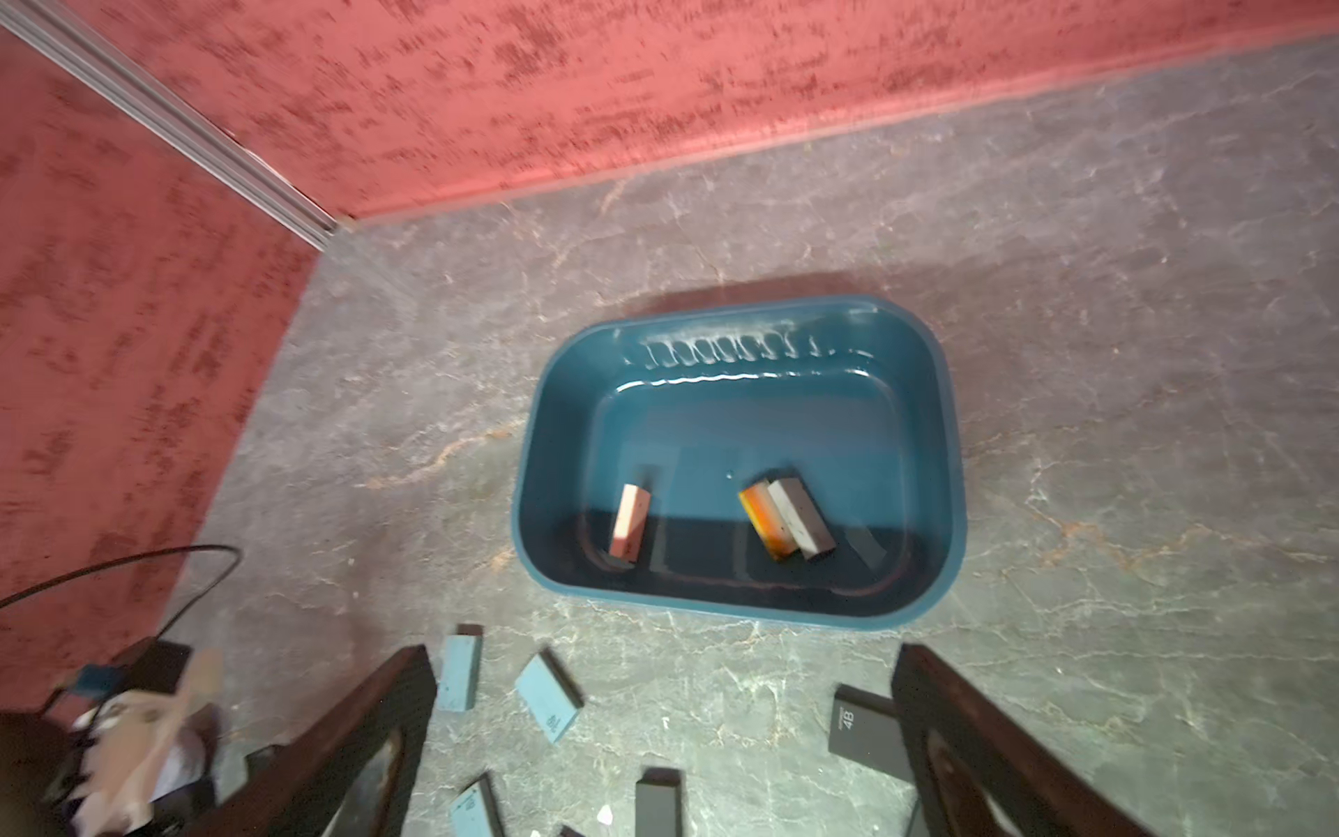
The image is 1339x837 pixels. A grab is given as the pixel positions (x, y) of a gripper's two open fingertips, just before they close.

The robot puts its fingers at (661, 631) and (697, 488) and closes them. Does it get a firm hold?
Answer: Yes

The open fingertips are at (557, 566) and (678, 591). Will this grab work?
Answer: No

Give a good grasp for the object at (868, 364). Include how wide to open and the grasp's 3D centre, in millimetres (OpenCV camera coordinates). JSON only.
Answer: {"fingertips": [[681, 645], [688, 491]], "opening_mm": 80, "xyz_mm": [14, 83, 273]}

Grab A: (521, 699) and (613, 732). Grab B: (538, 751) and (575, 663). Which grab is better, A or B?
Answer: B

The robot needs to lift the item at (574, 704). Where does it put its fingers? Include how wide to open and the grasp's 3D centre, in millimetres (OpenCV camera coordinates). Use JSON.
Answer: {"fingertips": [[527, 725], [576, 665]], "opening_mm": 47, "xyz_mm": [-72, 174, 308]}

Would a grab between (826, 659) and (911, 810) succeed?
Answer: No

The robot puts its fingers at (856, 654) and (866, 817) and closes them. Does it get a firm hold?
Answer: No

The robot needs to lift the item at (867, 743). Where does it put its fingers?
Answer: [[861, 682], [863, 784]]

